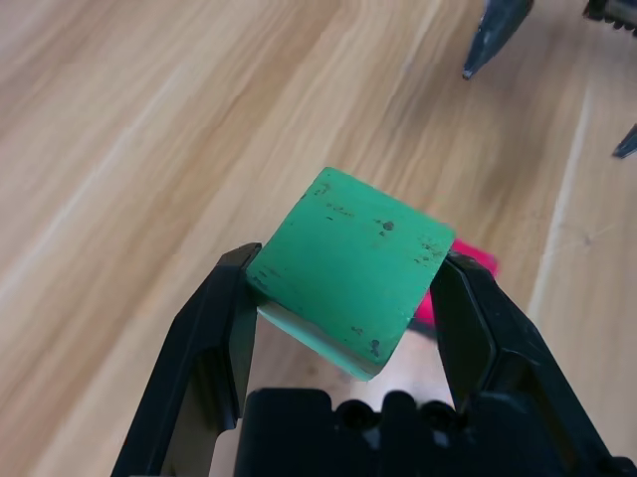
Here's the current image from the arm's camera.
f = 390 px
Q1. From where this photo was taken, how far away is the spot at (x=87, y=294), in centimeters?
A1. 25.3

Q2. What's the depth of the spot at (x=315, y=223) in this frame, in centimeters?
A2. 10.4

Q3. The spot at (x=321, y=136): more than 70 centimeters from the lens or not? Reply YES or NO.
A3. NO

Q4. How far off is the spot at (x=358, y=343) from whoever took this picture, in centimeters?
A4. 8.9

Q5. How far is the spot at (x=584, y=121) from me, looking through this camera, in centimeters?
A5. 30.4

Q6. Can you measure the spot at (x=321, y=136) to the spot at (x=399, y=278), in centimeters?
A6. 22.3

